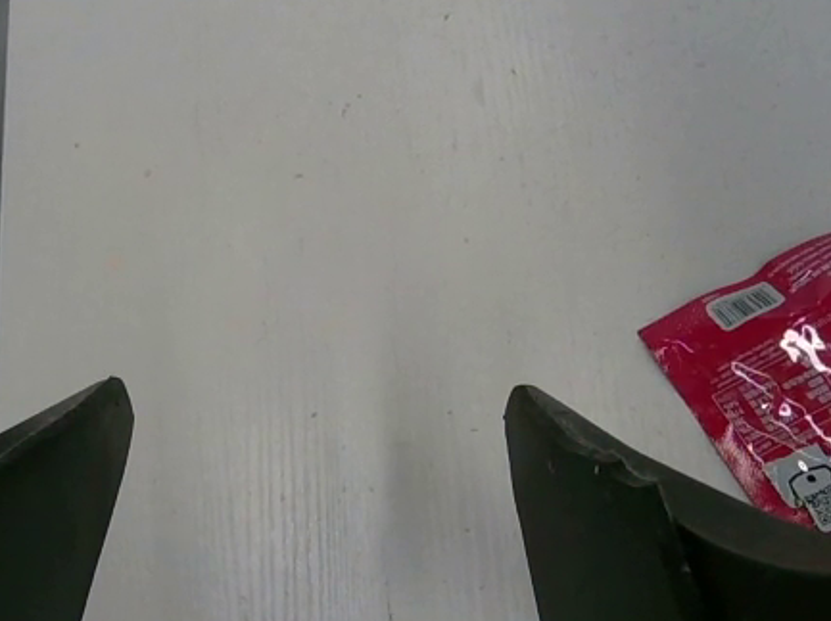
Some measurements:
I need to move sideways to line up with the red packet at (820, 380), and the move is 160 millimetres to the right.
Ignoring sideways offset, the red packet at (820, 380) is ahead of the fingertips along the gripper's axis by 58 millimetres.
